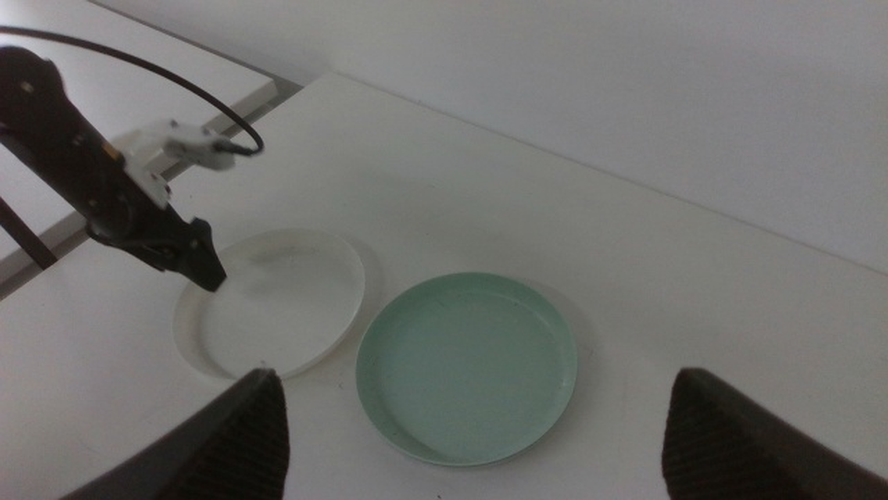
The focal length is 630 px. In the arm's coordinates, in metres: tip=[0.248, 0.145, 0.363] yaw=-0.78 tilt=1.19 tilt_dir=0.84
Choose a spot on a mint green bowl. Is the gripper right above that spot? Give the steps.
Mint green bowl: pixel (466, 354)
Going straight down, the gripper lands: below the picture
Gap right in the picture ≈ -0.028 m
Gap up in the picture ≈ 0.280 m
Picture right, in the arm's axes = (cos(yaw), sin(yaw)) = (cos(-0.78), sin(-0.78)) = (0.711, -0.703)
Picture up, in the arm's axes = (-sin(yaw), cos(yaw)) = (0.703, 0.711)
Move = gap right · picture right + gap up · picture up = -0.028 · (0.711, -0.703) + 0.280 · (0.703, 0.711) = (0.177, 0.219) m
New position = tip + move = (0.248, 0.145) + (0.177, 0.219) = (0.425, 0.364) m
Distance to move = √(0.177² + 0.219²) = 0.282 m
Lined up (within 0.02 m)? 0.282 ≥ 0.02, so no
